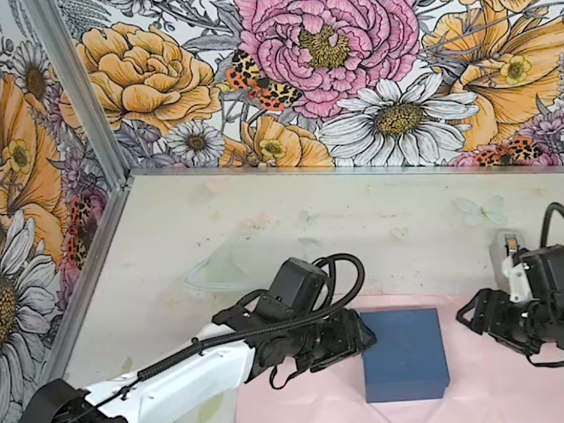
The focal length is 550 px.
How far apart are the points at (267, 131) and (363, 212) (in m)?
0.277
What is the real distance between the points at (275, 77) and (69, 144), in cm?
42.8
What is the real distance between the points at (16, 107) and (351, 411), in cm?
75.0
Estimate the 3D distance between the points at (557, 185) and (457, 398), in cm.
57.8
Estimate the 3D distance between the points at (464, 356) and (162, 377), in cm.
57.3
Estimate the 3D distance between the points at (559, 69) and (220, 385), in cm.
88.8
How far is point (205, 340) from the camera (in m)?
0.584
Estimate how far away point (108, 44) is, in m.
1.047
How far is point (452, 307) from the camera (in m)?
1.008
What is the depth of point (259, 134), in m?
1.213
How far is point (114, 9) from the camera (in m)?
0.990
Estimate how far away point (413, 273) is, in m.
1.066
